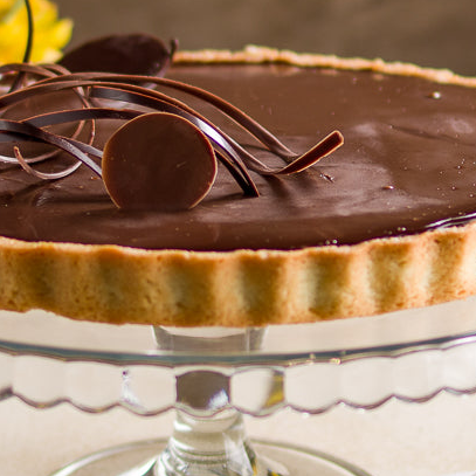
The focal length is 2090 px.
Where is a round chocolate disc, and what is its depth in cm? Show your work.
Position in the image: (158, 164)
Edge pixels: (102, 167), (216, 161)
Size in the image = sqrt((216 - 102)**2 + (167 - 161)**2) = 114 px
True size ~ 3.7 cm
Depth = focal length * true size / size in the image = 2090 * 3.7 / 114 = 67.8 cm
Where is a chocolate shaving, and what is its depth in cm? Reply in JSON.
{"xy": [99, 90], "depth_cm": 72.2}
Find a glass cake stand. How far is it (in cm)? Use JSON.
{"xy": [209, 374], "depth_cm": 68.3}
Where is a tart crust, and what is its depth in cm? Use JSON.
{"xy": [233, 269], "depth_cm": 63.6}
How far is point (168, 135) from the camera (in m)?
0.665
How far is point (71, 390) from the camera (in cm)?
62.7
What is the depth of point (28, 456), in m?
0.811
